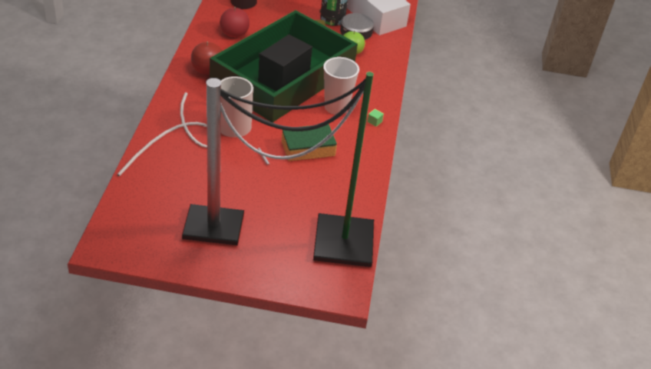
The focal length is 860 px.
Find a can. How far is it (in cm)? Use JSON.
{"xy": [357, 24], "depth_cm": 220.3}
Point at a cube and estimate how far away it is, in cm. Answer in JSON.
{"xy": [375, 118], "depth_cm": 195.2}
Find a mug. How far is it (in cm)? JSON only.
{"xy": [233, 114], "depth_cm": 185.4}
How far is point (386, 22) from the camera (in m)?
2.225
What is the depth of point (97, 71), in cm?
334.1
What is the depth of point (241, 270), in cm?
162.3
